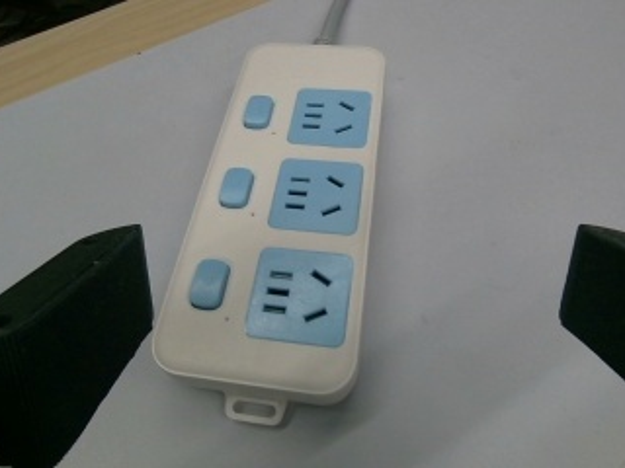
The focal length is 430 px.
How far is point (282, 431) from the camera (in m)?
0.153
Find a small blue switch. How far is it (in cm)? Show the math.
Location: (208, 291)
Edges: (203, 309), (214, 260)
Size in the image = √((214 − 203)² + (309 − 260)²) = 50 px
Actual size ≈ 1.8 cm
Distance = focal length × actual size ÷ size in the image = 430 × 1.8 ÷ 50 = 15.5 cm
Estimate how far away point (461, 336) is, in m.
0.166
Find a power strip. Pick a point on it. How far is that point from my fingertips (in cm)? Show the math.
Where the fingertips would meet: pixel (362, 241), depth ≈ 11.2 cm
Power strip: pixel (258, 328), depth ≈ 14.3 cm
Forward = object depth − fingertip depth = 14.3 − 11.2 = 3.1 cm
Right of the fingertips ≈ -3.2 cm
Down from the fingertips ≈ 3.0 cm
Straight-line distance = √(forward² + right² + down²) = √(3.1² + (-3.2)² + 3.0²) = 5.4 cm
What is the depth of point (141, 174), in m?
0.218
